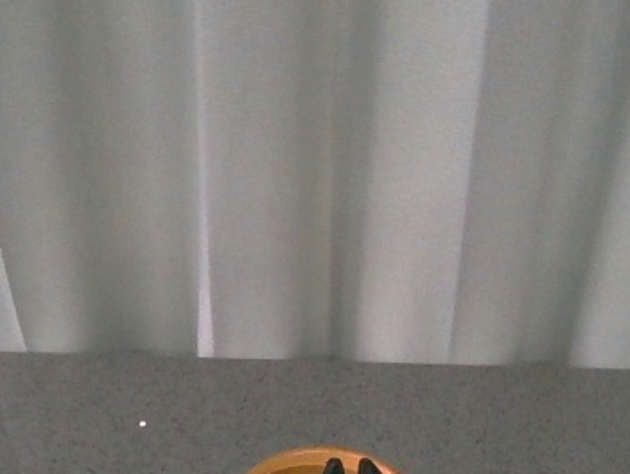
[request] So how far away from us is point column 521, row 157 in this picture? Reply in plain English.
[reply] I'd estimate 22.4 inches.
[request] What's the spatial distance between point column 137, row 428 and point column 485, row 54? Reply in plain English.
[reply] They're about 14.9 inches apart.
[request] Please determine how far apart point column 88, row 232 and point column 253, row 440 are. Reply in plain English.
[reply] Best guess: 9.1 inches.
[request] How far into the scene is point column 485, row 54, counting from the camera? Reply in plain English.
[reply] Roughly 20.5 inches.
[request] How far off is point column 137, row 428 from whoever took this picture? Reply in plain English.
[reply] Around 21.4 inches.
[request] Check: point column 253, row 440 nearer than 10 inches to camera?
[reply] no
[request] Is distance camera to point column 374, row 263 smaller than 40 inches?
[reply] yes
